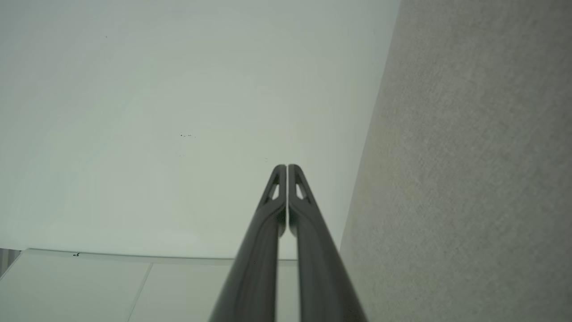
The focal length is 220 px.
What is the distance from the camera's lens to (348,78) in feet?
1.858

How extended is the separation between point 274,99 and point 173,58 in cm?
27.8

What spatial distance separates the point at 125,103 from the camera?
626 millimetres

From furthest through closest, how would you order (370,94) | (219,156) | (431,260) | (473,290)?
(219,156) → (370,94) → (431,260) → (473,290)

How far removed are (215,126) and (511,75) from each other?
2.096ft

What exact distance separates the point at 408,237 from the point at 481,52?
19.4cm

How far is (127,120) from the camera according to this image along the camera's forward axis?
2.148 feet

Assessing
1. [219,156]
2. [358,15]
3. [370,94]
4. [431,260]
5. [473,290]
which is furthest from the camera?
[219,156]

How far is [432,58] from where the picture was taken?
21.2 cm

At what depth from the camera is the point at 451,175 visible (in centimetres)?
18.4

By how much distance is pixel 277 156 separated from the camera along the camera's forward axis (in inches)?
28.22

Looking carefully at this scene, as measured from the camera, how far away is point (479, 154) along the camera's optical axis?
15.7cm

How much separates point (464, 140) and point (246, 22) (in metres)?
0.505

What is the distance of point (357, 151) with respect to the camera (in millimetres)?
693

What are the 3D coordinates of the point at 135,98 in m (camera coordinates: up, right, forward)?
(0.173, -0.428, 0.615)

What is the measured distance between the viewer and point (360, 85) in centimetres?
57.5

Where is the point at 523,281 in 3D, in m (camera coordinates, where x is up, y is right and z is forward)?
(-0.077, 0.148, 0.125)

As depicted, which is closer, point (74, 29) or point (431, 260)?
point (431, 260)

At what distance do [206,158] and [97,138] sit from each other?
357 millimetres

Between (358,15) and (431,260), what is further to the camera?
(358,15)

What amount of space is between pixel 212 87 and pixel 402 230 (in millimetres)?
553

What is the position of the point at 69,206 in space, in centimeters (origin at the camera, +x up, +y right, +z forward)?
(-19.9, -89.9, 86.9)

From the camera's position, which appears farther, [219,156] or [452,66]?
[219,156]
